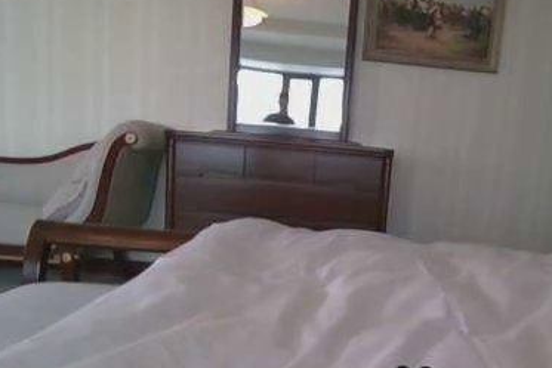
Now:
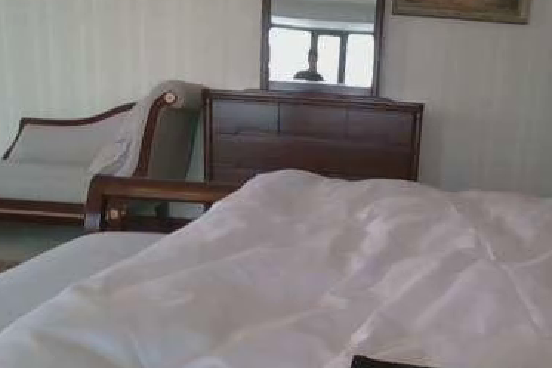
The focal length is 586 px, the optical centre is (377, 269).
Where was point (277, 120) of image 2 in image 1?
[243, 162]
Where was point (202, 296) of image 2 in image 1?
out of view
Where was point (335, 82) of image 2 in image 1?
[305, 125]
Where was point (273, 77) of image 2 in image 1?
[240, 119]
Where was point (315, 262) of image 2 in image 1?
[261, 337]
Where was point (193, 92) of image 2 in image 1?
[155, 133]
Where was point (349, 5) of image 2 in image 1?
[320, 50]
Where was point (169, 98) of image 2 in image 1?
[130, 138]
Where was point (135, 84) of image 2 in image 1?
[97, 124]
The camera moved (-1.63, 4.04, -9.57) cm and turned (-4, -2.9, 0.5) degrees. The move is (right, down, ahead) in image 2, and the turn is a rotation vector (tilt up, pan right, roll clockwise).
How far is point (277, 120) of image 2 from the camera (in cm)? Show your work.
In image 1: (243, 162)
Lens distortion: small
Corrected for the turn = (243, 162) rotated by (4, 2.9, -0.5) degrees = (271, 122)
Parallax in x = 271 − 277 = -6 px, too small to triangulate
Depth by eye ≈ 308.6 cm
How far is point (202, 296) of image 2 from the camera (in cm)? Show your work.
In image 1: out of view, so can't triangulate
Depth by eye ≈ 56.2 cm
